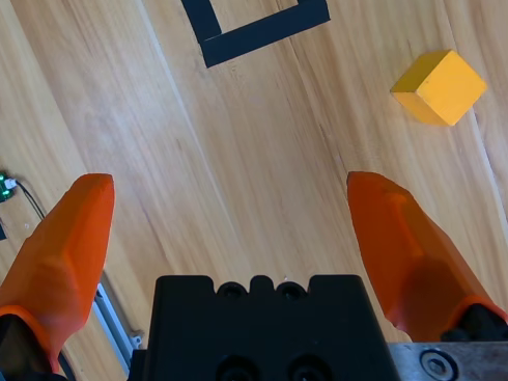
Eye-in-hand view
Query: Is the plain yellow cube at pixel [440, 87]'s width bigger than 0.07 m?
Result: No
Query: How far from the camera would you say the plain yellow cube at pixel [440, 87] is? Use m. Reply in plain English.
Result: The depth at the plain yellow cube at pixel [440, 87] is 0.28 m.
